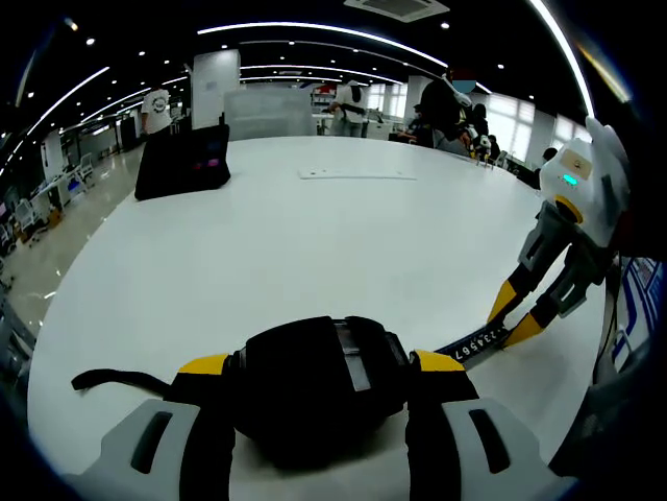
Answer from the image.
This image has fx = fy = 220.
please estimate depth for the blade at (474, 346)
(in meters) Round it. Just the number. 0.14
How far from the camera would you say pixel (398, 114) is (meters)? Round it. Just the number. 5.26
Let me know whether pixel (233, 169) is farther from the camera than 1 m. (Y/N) N.
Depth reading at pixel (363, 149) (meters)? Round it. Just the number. 0.78
